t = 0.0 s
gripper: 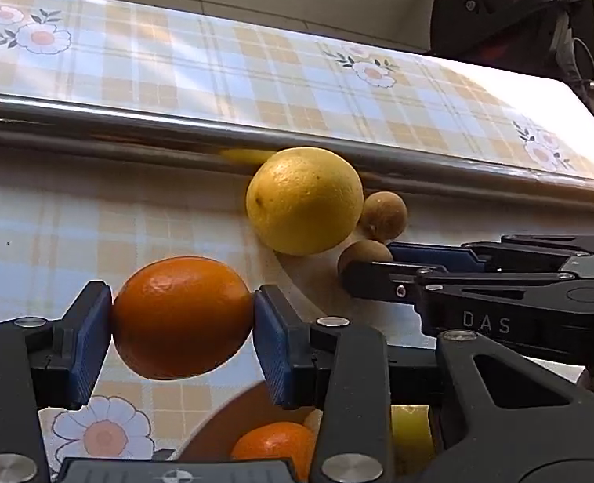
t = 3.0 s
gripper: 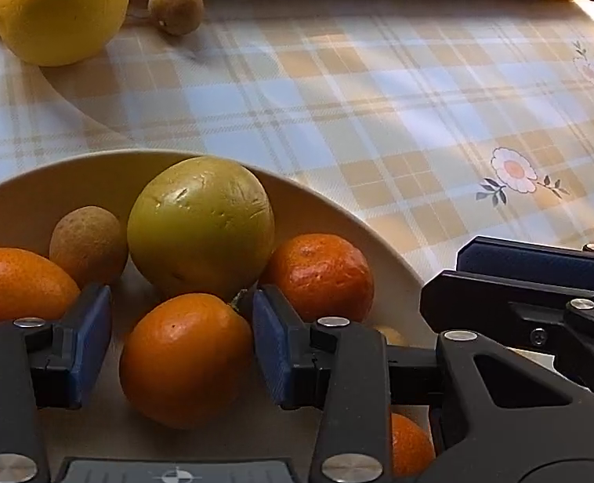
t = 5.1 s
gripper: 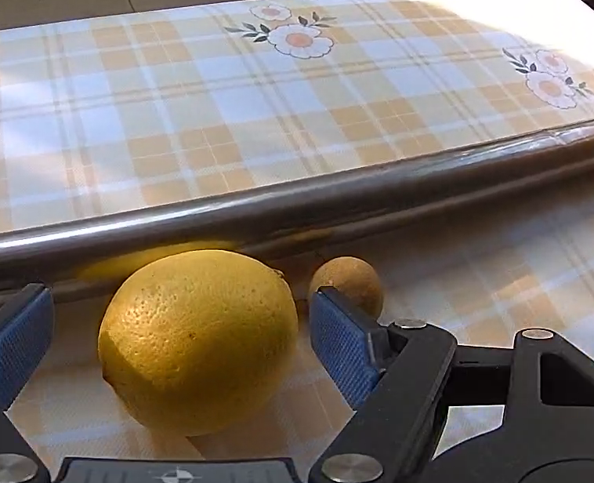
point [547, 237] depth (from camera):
27.3 cm
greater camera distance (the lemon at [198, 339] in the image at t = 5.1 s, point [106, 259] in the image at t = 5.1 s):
point [106, 259] in the image at t = 5.1 s
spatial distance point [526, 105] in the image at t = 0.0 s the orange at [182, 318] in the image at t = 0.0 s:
52.6 cm
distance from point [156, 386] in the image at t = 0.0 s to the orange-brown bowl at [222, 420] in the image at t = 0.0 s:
4.1 cm
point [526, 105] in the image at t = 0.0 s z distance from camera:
56.2 cm
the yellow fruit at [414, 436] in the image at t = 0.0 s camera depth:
21.3 cm
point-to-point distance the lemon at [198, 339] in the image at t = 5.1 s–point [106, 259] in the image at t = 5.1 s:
5.7 cm
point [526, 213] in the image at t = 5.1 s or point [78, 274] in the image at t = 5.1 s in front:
point [78, 274] in the image at t = 5.1 s
